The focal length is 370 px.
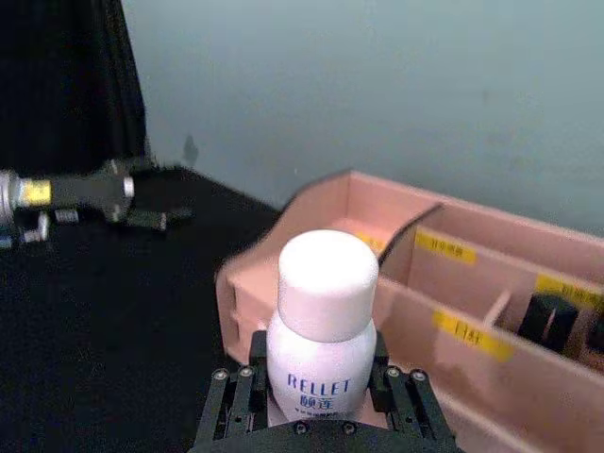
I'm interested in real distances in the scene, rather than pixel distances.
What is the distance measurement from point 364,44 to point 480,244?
271 mm

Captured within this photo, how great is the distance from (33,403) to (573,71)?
526 millimetres

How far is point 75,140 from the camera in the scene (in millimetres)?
846

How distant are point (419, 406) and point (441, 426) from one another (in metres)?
0.01

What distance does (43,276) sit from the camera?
1.526 ft

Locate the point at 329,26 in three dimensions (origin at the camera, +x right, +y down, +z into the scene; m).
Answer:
(0.038, -0.253, 0.467)

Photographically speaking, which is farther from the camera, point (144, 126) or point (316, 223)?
point (144, 126)

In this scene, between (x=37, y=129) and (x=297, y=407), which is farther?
(x=37, y=129)

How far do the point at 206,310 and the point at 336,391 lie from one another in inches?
11.98

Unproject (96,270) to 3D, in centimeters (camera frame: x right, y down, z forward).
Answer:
(-26.2, 5.7, 47.7)

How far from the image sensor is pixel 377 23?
0.42 meters

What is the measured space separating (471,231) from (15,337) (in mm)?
454

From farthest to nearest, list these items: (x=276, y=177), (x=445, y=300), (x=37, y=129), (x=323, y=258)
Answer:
(x=37, y=129), (x=276, y=177), (x=445, y=300), (x=323, y=258)

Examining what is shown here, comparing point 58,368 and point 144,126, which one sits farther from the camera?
point 144,126

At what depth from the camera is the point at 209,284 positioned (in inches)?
17.80

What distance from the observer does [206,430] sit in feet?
0.36

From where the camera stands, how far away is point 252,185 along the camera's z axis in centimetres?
70.1

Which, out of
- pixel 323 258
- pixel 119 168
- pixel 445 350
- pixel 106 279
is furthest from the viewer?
pixel 106 279

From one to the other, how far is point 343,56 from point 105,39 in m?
0.64

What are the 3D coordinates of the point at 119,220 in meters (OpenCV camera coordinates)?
(-0.163, -0.006, 0.334)

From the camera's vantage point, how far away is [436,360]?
264 millimetres

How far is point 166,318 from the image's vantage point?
394 millimetres

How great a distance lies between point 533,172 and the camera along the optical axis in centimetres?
35.4
